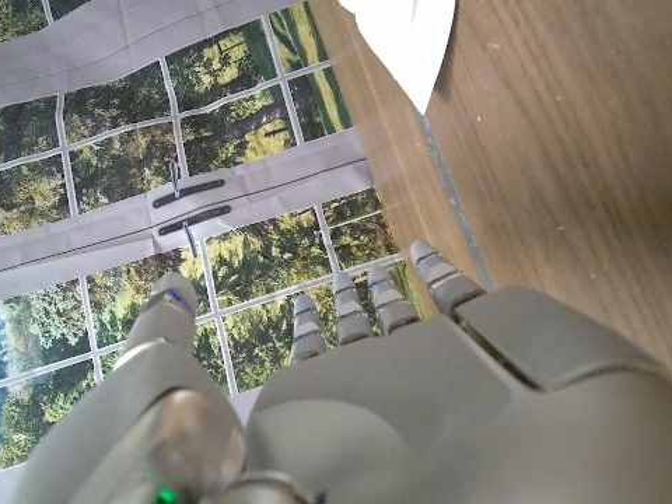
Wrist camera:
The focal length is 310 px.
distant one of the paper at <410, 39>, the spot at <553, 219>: the paper at <410, 39>
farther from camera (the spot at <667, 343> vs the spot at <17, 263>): the spot at <17, 263>
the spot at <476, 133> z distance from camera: 18.8 cm
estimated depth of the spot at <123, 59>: 55.8 cm
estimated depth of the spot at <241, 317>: 47.5 cm
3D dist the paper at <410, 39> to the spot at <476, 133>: 7.1 cm
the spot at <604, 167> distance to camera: 11.9 cm
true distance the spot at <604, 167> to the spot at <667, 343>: 6.1 cm
